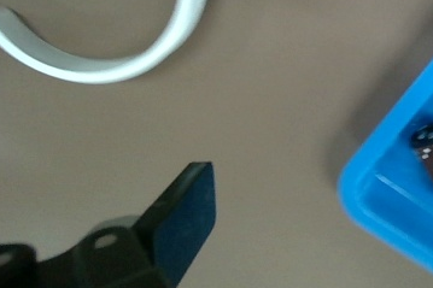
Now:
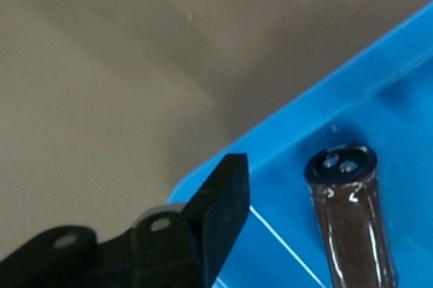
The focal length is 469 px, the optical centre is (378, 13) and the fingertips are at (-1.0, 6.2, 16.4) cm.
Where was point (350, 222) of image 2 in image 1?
out of view
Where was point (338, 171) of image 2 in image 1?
[427, 139]
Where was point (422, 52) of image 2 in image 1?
out of view
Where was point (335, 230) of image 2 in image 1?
out of view
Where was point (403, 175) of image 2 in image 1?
out of view
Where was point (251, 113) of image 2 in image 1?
[367, 124]
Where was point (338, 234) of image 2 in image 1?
out of view
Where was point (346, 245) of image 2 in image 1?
out of view
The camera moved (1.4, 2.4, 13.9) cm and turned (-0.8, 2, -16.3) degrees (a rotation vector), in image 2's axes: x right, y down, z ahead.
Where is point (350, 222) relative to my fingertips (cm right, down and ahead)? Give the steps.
Same point in image 1: out of view, so can't triangulate
Depth: about 18.0 cm
Right of the camera = (x - centre x) * depth / focal length = (350 - 378) * 18.0 / 469 = -1.1 cm
Down from the camera = (y - centre y) * depth / focal length = (222 - 13) * 18.0 / 469 = 8.0 cm
From the fingertips = (right, down, depth) - fingertips = (-1.1, 8.0, 18.0) - (-1.0, 6.2, 16.4) = (-0.1, 1.8, 1.6) cm
Between the fingers? no
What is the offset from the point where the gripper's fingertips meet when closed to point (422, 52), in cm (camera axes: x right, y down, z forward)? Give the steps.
Same point in image 1: out of view, so can't triangulate
Depth: about 15.7 cm
Right of the camera = (x - centre x) * depth / focal length = (422 - 378) * 15.7 / 469 = 1.5 cm
Down from the camera = (y - centre y) * depth / focal length = (52 - 13) * 15.7 / 469 = 1.3 cm
From the fingertips = (right, down, depth) - fingertips = (1.5, 1.3, 15.7) - (-1.0, 6.2, 16.4) = (2.5, -4.9, -0.7) cm
Between the fingers? no
